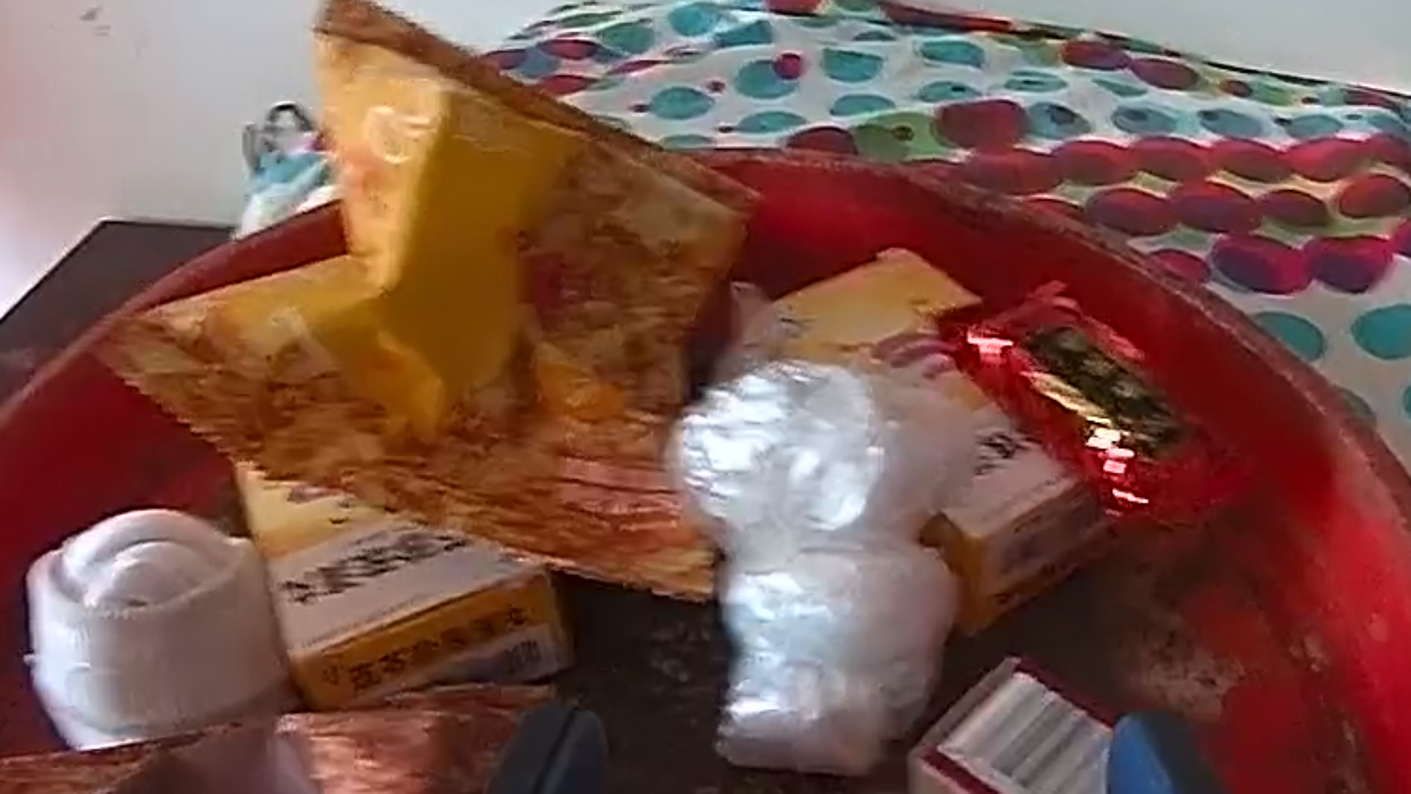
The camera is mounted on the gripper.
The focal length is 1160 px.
> Is the right half of the image free of the red foil packet near (1044, 359)?
[a] yes
[b] no
[b]
> Which side of centre, left or right, is the only one the red foil packet near (1044, 359) is present in?
[a] left
[b] right
[b]
